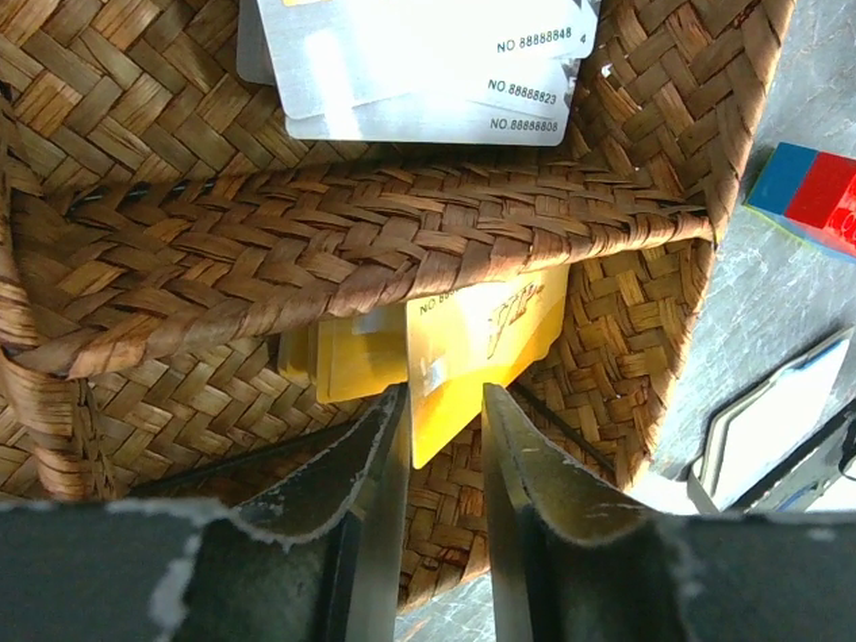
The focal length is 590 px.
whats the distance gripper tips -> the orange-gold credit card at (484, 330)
2.9 cm
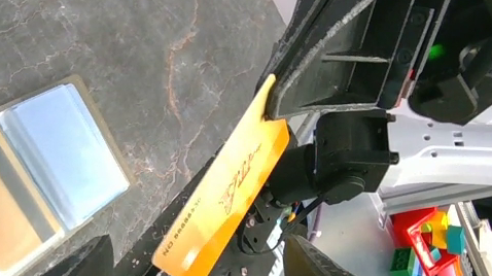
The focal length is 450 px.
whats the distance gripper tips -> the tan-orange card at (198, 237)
2.5 cm
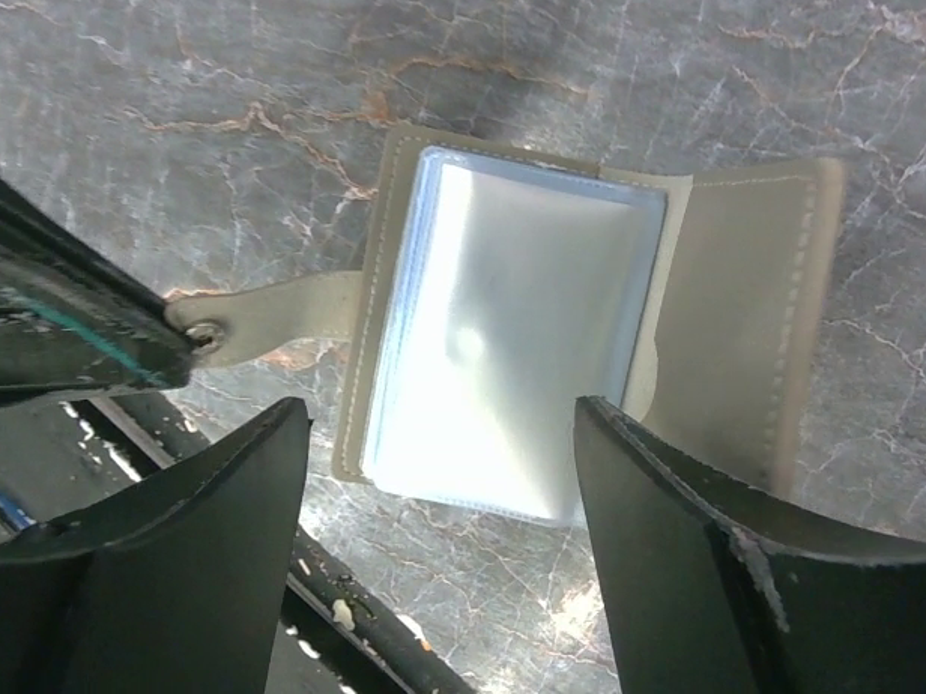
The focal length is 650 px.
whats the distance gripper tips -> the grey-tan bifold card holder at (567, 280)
5.3 cm
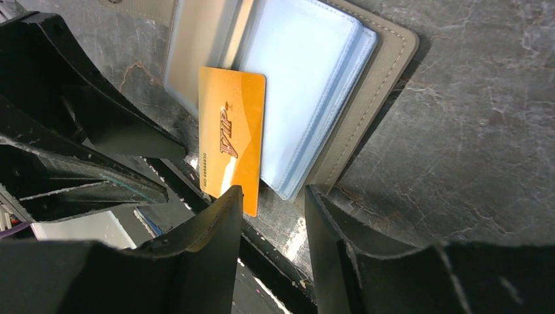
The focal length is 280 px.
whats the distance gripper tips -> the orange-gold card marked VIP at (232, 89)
6.2 cm
